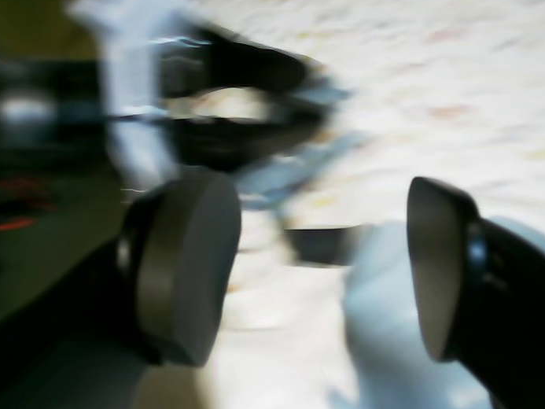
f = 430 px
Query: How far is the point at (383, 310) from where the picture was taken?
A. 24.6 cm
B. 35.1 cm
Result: A. 24.6 cm
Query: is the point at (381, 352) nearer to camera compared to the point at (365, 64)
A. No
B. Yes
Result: B. Yes
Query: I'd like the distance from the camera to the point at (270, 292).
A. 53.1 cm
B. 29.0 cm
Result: B. 29.0 cm
